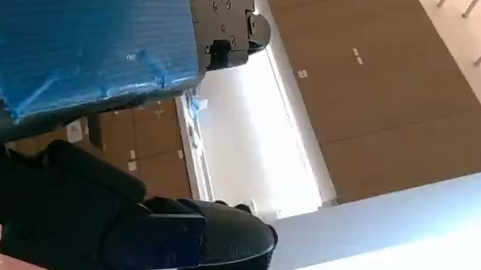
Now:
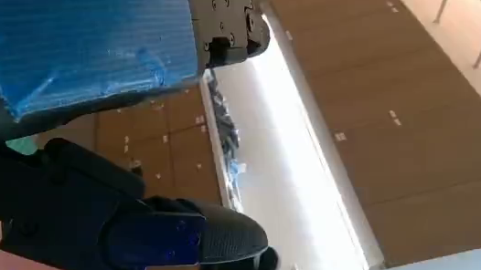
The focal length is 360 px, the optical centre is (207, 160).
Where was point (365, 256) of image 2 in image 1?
[319, 192]
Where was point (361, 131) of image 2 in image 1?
[324, 70]
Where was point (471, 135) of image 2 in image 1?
[427, 76]
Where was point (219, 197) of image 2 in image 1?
[179, 136]
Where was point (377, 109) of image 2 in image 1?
[341, 47]
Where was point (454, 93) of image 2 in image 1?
[416, 33]
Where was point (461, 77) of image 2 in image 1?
[425, 17]
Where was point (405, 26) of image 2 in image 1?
out of view
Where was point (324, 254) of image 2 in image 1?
[281, 191]
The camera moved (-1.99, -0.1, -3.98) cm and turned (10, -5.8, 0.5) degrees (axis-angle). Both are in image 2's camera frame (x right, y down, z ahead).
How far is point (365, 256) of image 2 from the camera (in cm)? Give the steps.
In image 1: (319, 192)
Lens distortion: small
Without the rotation = (319, 192) rotated by (-10, 5.8, -0.5) degrees = (365, 258)
Disparity in y = 258 - 256 = 2 px, too small to triangulate
Depth ~ 179.1 cm
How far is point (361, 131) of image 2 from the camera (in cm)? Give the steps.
In image 1: (324, 70)
Lens distortion: small
Without the rotation = (324, 70) rotated by (-10, 5.8, -0.5) degrees = (361, 131)
Disparity in x = 361 - 361 = 0 px, too small to triangulate
Depth ~ 213.9 cm
